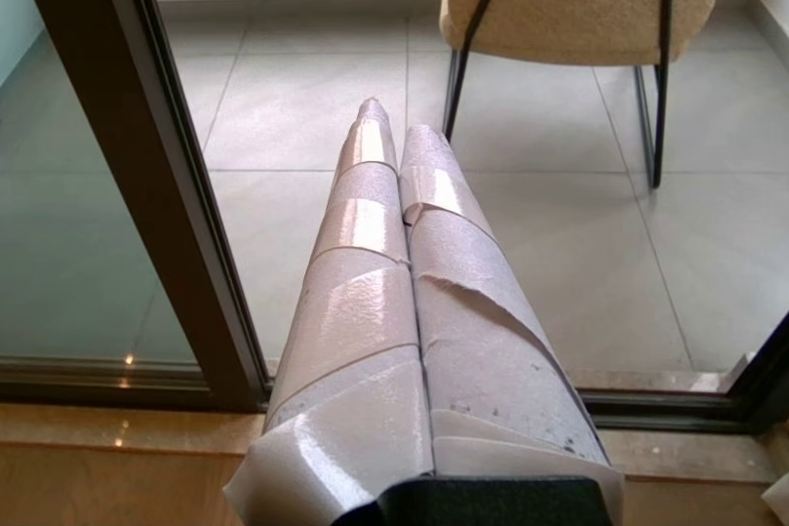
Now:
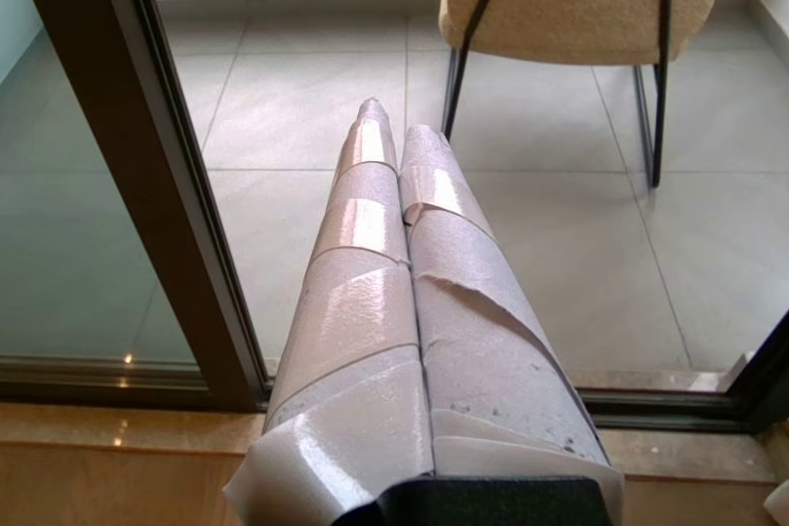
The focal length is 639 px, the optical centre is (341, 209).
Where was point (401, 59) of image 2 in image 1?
[402, 59]
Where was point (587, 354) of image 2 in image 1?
[588, 355]
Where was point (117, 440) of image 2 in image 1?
[118, 441]
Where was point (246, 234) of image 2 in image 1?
[247, 235]
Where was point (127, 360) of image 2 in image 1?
[128, 361]
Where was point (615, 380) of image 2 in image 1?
[616, 380]
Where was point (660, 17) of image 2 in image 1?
[661, 17]
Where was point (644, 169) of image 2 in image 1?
[645, 169]
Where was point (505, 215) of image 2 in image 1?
[506, 215]
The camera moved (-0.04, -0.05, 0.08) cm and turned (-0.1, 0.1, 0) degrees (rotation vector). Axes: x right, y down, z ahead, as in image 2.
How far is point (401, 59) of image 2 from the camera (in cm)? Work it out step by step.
Match in image 1: (402, 59)
Lens distortion: small
Without the rotation = (402, 59) rotated by (0.1, -0.1, 0) degrees = (401, 58)
Disparity in y = 58 - 59 = -1 px, too small to triangulate
Depth by eye ≈ 209.4 cm
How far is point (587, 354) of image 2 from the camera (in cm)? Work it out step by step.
Match in image 1: (588, 355)
Lens distortion: small
Without the rotation = (588, 355) rotated by (0.1, -0.1, 0) degrees = (587, 354)
Disparity in x = 587 - 587 = 0 px, too small to triangulate
Depth by eye ≈ 133.3 cm
